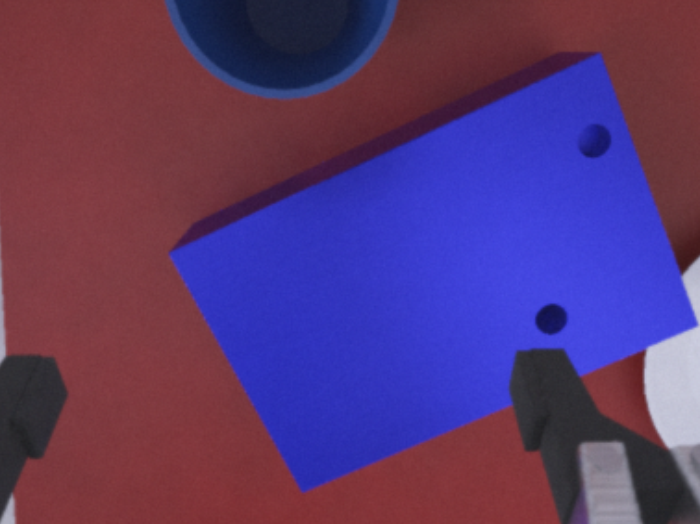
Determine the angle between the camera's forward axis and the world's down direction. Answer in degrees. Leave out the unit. 17
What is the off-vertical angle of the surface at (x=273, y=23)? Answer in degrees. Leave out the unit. 90
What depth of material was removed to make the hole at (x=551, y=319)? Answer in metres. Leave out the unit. 0.021
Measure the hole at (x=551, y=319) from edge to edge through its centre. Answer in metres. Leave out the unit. 0.015
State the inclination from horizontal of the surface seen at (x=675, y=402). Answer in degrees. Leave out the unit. 20
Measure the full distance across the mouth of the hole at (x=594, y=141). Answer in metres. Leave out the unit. 0.014
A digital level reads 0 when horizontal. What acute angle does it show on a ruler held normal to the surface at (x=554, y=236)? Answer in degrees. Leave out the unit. 90
